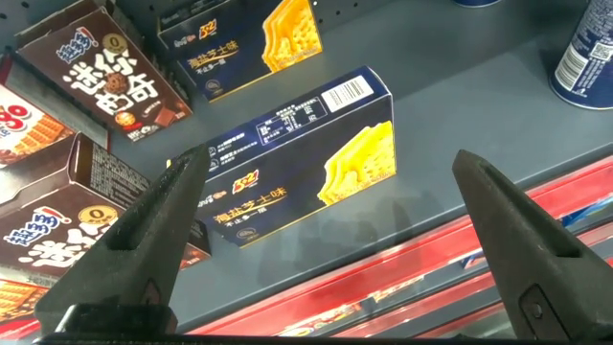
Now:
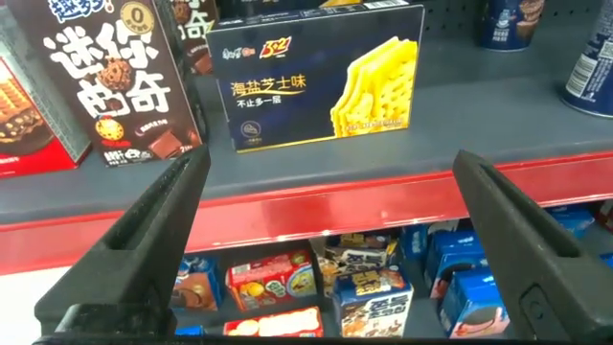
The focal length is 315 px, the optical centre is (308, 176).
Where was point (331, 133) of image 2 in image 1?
[323, 205]
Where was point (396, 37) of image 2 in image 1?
[367, 127]
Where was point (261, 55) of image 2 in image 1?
[234, 191]
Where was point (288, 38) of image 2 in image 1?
[255, 171]
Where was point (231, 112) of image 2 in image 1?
[222, 231]
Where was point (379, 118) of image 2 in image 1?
[366, 179]
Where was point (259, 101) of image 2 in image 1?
[245, 217]
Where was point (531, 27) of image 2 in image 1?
out of view
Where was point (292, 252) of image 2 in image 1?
hidden
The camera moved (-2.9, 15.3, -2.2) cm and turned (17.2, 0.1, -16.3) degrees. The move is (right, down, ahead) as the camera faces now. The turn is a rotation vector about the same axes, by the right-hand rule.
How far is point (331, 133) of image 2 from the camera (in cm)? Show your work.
Same point in image 1: (323, 205)
Lens distortion: small
Without the rotation = (323, 205) rotated by (-17.2, -0.1, 16.3) degrees = (300, 308)
Disparity in y = 308 - 133 = 175 px
Pixels from centre = 308 - 176 = 132 px
Depth = (focal length * move down - pixels from centre * move ahead) / disparity = (315 * 15.3 - 132 * (-2.2)) / 175 = (4819.5 - (-290.4)) / 175 = 5109.9 / 175 = 29.2 cm
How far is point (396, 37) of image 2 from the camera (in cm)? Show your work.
Same point in image 1: (367, 127)
Lens distortion: small
Without the rotation = (367, 127) rotated by (-17.2, -0.1, 16.3) degrees = (365, 240)
Disparity in y = 240 - 37 = 203 px
Pixels from centre = 240 - 176 = 64 px
Depth = (focal length * move down - pixels from centre * move ahead) / disparity = (315 * 15.3 - 64 * (-2.2)) / 203 = (4819.5 - (-140.8)) / 203 = 4960.3 / 203 = 24.4 cm
